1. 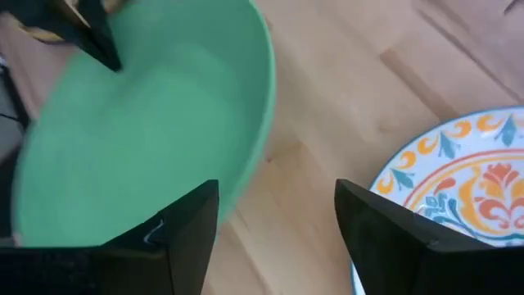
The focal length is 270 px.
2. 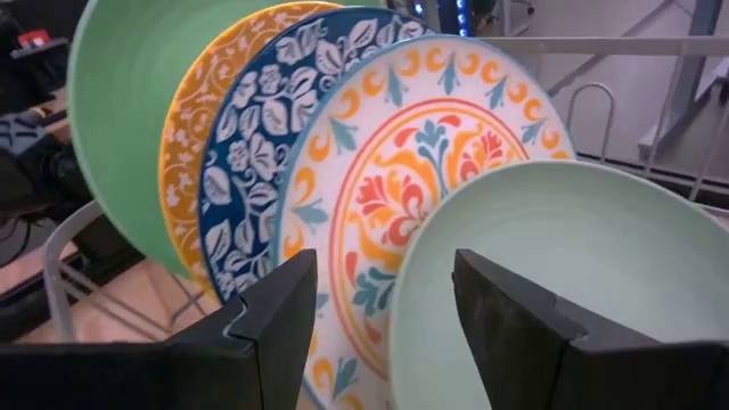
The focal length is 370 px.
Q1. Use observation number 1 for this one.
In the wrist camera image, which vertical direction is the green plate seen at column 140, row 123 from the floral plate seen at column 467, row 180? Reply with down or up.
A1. up

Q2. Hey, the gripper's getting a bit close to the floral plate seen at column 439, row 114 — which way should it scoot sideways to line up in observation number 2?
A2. right

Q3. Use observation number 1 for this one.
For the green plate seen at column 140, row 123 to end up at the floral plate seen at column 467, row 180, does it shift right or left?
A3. right

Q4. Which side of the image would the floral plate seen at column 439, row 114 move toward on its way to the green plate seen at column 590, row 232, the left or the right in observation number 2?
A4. right

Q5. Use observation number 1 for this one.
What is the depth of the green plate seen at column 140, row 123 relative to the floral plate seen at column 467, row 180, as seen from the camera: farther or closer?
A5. farther

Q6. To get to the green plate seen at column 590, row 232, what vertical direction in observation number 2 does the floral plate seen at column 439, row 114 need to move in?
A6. down

